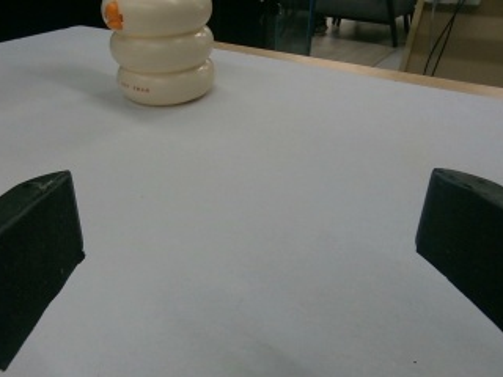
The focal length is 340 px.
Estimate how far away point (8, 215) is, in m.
0.063
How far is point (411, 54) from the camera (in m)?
1.359
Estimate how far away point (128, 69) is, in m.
0.328
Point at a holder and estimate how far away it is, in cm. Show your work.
Location: (161, 54)
Edges: (112, 52), (209, 52)
Size in pixels = 209 - 112 = 97 px
Actual size: about 9.2 cm
Depth = focal length * actual size / size in pixels = 340 * 9.2 / 97 = 32.2 cm
